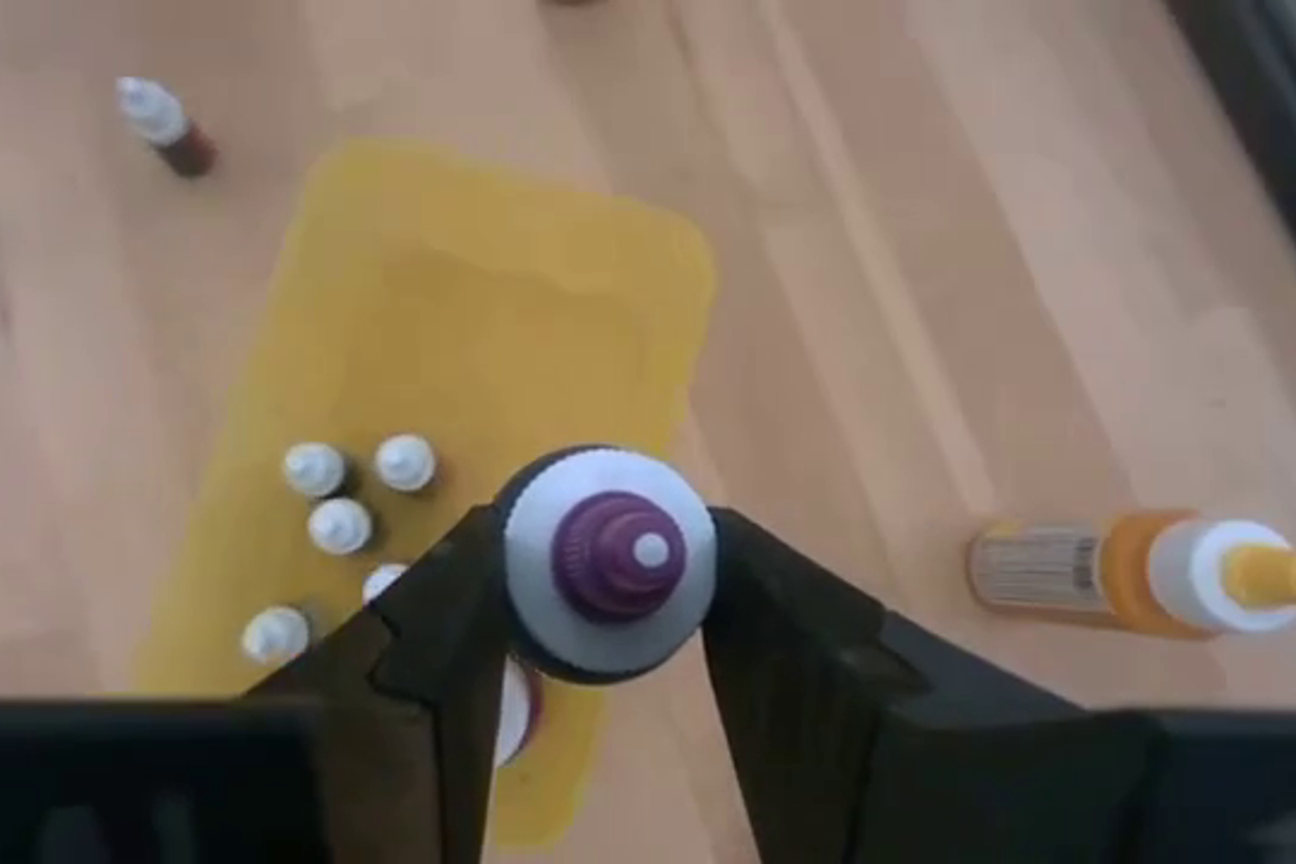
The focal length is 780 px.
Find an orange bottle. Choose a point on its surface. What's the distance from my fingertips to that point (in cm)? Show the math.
Where the fingertips would meet: pixel (612, 566), depth: about 10.9 cm
Orange bottle: pixel (1177, 574), depth: about 18.7 cm
Ahead = object depth - fingertip depth = 18.7 - 10.9 = 7.8 cm
Right of the fingertips: about 14.6 cm
Down from the fingertips: about 1.6 cm
Distance = sqrt(ahead^2 + right^2 + down^2) = sqrt(7.8^2 + 14.6^2 + 1.6^2) = 16.6 cm
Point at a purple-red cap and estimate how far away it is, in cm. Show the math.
Position in the image: (618, 543)
Edges: (553, 558), (685, 558)
Span in pixels = 685 - 553 = 132 px
Actual span: about 1.5 cm
Distance from the camera = focal length * actual span / span in pixels = 780 * 1.5 / 132 = 8.9 cm
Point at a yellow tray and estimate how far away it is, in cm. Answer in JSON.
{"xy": [483, 322], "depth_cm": 29.0}
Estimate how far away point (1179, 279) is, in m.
0.28
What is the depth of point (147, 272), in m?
0.30
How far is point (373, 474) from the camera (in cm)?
28.2
